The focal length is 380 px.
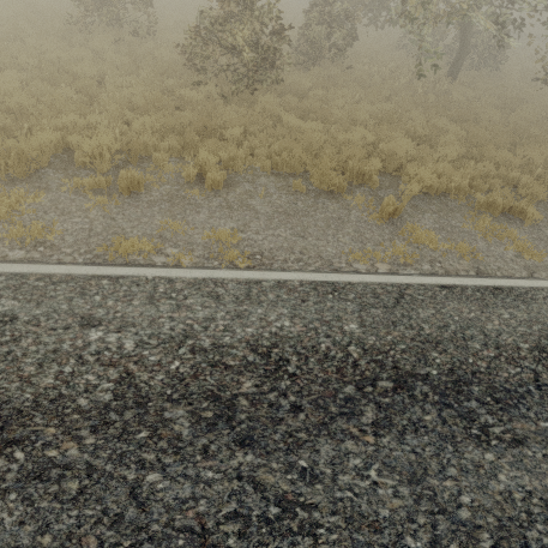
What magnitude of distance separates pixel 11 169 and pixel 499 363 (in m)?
7.34

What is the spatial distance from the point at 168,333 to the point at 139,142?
14.3 ft

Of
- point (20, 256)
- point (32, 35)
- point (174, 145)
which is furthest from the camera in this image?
point (32, 35)

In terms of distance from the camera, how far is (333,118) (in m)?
10.3

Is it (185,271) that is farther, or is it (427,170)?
(427,170)

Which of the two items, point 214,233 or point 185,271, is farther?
point 214,233

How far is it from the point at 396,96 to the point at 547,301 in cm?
1098

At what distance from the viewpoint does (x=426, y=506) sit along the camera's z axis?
3371 mm

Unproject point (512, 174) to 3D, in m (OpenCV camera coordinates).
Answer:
(5.69, -2.42, 9.21)

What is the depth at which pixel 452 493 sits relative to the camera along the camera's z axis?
11.4ft

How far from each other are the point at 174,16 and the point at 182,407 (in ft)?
65.9

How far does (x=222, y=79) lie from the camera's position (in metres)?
10.7

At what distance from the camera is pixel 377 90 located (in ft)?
39.5

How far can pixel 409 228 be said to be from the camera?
275 inches

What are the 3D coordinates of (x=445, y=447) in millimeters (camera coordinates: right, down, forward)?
(1548, 1549, 3774)

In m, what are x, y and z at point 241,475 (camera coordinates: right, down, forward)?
(-0.27, 1.58, 3.26)

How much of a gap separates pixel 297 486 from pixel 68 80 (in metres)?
10.6

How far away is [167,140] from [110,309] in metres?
5.07

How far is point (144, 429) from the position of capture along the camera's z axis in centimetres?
337

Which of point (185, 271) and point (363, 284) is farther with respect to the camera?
point (363, 284)

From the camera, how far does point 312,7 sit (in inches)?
521

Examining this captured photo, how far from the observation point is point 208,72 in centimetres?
1132

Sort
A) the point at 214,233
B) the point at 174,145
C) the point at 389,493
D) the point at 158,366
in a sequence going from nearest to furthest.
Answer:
the point at 389,493 → the point at 158,366 → the point at 214,233 → the point at 174,145
